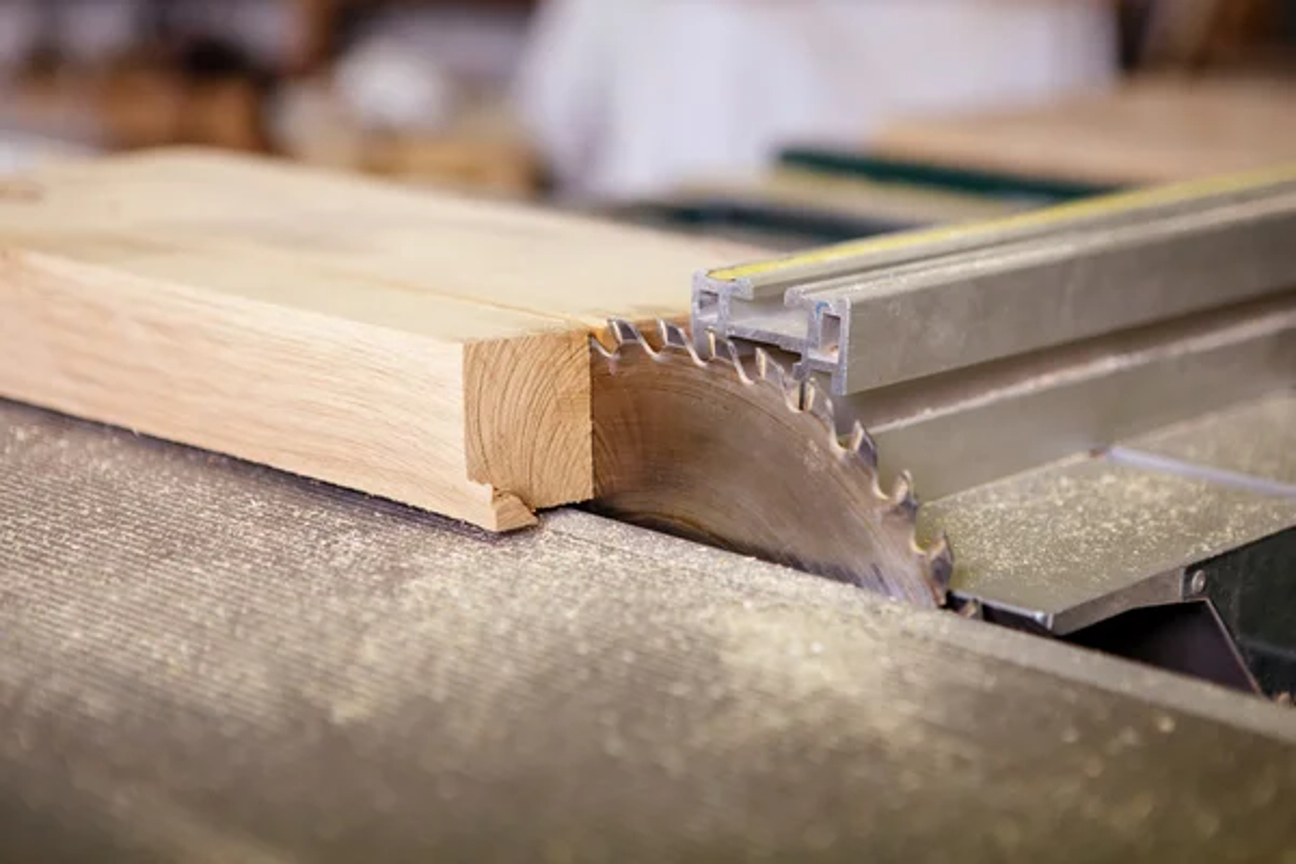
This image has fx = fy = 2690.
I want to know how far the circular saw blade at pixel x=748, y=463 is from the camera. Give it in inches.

~37.5 inches

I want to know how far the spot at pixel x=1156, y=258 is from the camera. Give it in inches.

~40.9 inches

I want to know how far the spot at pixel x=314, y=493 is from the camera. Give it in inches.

~38.8 inches

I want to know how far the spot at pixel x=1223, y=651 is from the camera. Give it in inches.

~38.3 inches

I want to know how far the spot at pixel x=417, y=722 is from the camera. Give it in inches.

~33.7 inches

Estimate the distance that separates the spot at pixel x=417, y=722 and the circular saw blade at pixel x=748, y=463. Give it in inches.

~6.5 inches

